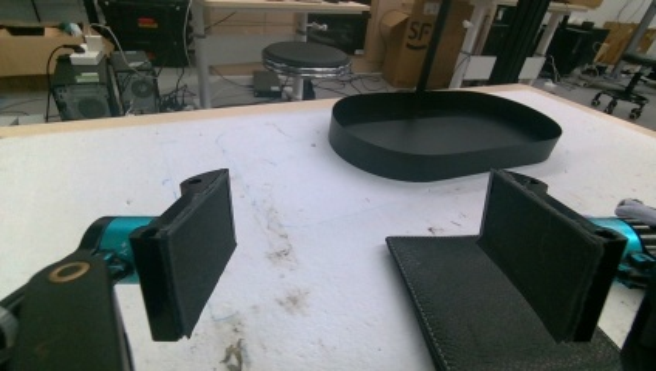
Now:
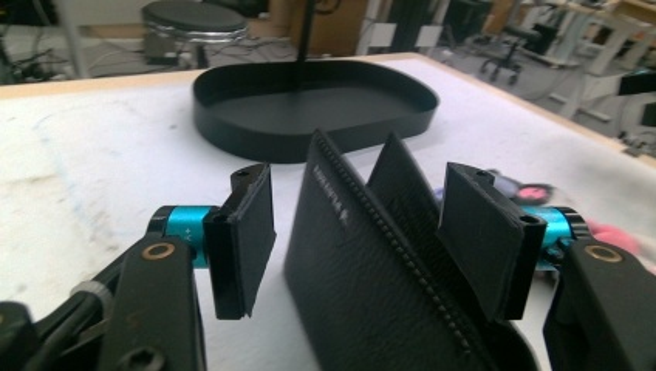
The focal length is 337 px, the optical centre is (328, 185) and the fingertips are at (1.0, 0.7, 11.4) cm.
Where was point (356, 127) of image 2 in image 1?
[474, 152]
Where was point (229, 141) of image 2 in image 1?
[363, 158]
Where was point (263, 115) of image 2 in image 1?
[387, 138]
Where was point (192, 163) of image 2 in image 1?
[334, 174]
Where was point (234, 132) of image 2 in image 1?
[370, 150]
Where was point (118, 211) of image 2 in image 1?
[283, 208]
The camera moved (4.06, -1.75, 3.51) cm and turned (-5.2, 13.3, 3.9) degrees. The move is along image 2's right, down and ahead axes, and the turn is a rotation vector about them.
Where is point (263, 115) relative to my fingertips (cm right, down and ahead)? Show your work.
Same point in image 1: (387, 138)
Lens distortion: small
Corrected for the turn = (387, 138) rotated by (5.2, -13.3, -3.9) degrees = (304, 106)
Disparity in x = 304 - 263 = 41 px
Pixels from centre = 304 - 328 = -24 px
Depth = (focal length * move right - pixels from centre * move ahead) / disparity = (337 * 4.06 - (-24) * 3.51) / 41 = (1368.22 - (-84.24)) / 41 = 1452.46 / 41 = 35.4 cm
Right of the camera = (x - centre x) * depth / focal length = (263 - 328) * 35.4 / 337 = -6.8 cm
Down from the camera = (y - centre y) * depth / focal length = (115 - 185) * 35.4 / 337 = -7.4 cm
Offset = (right, down, depth) - fingertips = (-6.8, -7.4, 35.4) - (1.0, 0.7, 11.4) = (-7.8, -8.1, 24.0) cm
Between the fingers? no
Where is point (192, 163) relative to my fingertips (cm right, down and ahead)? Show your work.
Same point in image 1: (334, 174)
Lens distortion: small
Corrected for the turn = (334, 174) rotated by (5.2, -13.3, -3.9) degrees = (253, 145)
Disparity in x = 253 - 192 = 61 px
Pixels from centre = 253 - 328 = -75 px
Depth = (focal length * move right - pixels from centre * move ahead) / disparity = (337 * 4.06 - (-75) * 3.51) / 61 = (1368.22 - (-263.25)) / 61 = 1631.47 / 61 = 26.7 cm
Right of the camera = (x - centre x) * depth / focal length = (192 - 328) * 26.7 / 337 = -10.8 cm
Down from the camera = (y - centre y) * depth / focal length = (163 - 185) * 26.7 / 337 = -1.7 cm
Offset = (right, down, depth) - fingertips = (-10.8, -1.7, 26.7) - (1.0, 0.7, 11.4) = (-11.8, -2.4, 15.3) cm
Between the fingers? no
